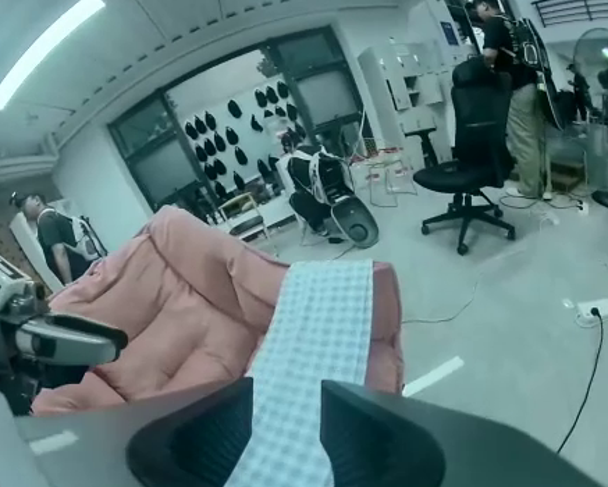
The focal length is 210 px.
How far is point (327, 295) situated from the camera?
1.243 ft

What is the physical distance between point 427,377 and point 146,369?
3.033ft

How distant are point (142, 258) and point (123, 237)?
111.53 inches

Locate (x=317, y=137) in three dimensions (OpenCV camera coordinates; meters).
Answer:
(0.212, -1.575, 3.013)

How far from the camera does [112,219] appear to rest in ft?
7.542

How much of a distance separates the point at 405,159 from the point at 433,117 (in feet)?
2.599

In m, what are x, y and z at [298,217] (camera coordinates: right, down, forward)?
(-0.069, -0.328, 2.678)

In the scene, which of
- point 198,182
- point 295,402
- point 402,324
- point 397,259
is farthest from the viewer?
point 198,182

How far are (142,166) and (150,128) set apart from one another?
532mm

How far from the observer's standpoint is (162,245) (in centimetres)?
56.2

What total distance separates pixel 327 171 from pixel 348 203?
1.013 feet

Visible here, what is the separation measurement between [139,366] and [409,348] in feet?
3.168

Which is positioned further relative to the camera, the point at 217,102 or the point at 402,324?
the point at 217,102

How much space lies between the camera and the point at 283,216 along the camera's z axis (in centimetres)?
294.4

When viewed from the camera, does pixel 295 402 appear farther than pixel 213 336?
No

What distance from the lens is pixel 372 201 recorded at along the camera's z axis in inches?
96.71

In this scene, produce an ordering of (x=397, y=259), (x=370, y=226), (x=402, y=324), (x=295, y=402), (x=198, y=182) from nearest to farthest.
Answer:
(x=295, y=402) < (x=402, y=324) < (x=397, y=259) < (x=370, y=226) < (x=198, y=182)

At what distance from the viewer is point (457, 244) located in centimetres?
125.7

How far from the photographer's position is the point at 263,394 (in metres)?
0.277

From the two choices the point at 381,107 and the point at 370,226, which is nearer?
the point at 370,226

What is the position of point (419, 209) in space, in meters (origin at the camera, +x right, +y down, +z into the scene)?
(1.088, -0.343, 1.884)

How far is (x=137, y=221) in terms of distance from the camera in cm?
244.1

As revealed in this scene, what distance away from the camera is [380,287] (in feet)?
1.224
